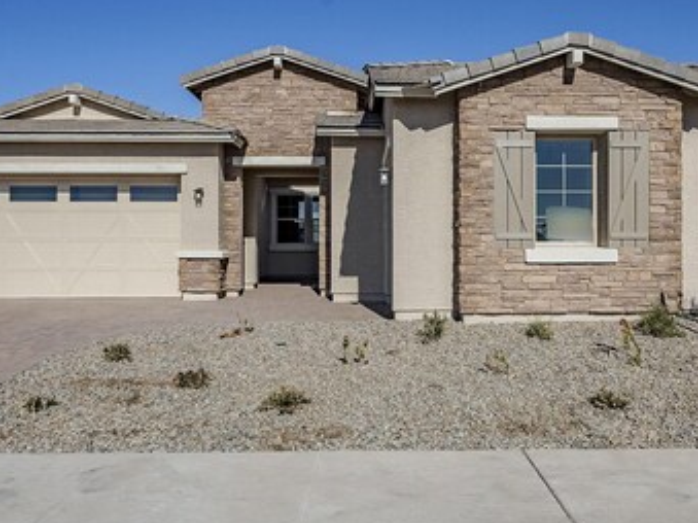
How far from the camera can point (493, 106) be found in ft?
36.7

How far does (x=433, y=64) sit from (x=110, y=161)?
287 inches

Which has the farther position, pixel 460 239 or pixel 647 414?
pixel 460 239

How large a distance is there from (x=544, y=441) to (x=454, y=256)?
5830 millimetres

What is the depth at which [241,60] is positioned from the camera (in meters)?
18.5

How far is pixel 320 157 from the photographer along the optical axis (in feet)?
57.2

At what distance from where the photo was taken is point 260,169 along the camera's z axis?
18.2 m

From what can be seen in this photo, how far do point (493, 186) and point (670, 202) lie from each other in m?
2.84

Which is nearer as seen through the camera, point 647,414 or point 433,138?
point 647,414

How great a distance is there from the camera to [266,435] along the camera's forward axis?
636 centimetres

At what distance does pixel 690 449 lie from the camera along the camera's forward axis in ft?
19.3

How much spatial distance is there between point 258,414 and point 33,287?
11.1 meters

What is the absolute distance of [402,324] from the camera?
38.5 ft

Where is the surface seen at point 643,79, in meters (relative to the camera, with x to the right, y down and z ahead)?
(4.67, -2.89, 11.18)

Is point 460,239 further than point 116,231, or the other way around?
point 116,231

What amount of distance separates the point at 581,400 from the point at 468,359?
6.57ft

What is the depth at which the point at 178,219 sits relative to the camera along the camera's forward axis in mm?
16108

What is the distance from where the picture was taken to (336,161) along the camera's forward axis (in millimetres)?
15480

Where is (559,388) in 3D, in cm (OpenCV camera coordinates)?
(222, 133, 767)

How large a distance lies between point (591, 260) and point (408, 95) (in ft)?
12.8

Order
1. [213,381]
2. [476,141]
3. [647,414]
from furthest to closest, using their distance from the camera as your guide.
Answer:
[476,141], [213,381], [647,414]

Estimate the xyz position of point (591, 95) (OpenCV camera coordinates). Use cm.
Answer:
(384, -262, 1117)

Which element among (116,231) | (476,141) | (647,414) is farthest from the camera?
(116,231)
